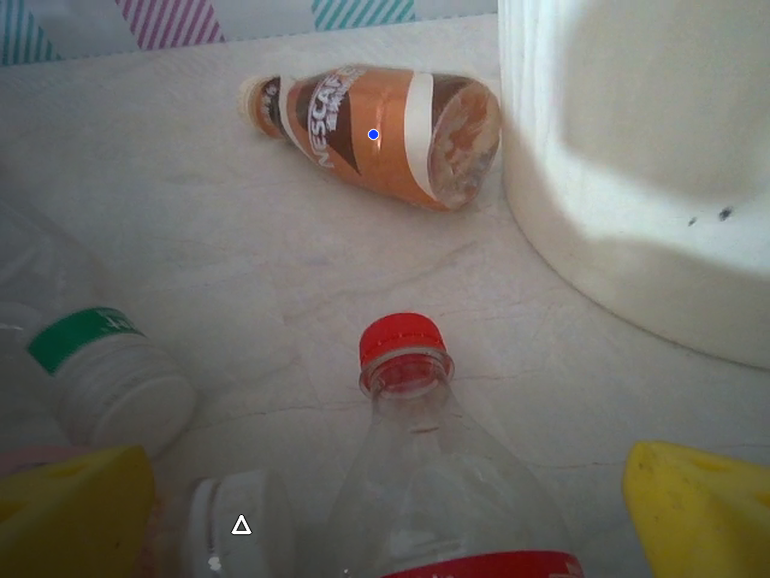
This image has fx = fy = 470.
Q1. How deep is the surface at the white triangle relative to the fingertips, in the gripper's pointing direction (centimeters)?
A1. 0.9

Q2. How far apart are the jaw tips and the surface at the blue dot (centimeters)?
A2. 15.1

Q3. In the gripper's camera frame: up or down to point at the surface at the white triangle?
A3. down

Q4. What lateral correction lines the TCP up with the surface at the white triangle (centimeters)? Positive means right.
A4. -3.5

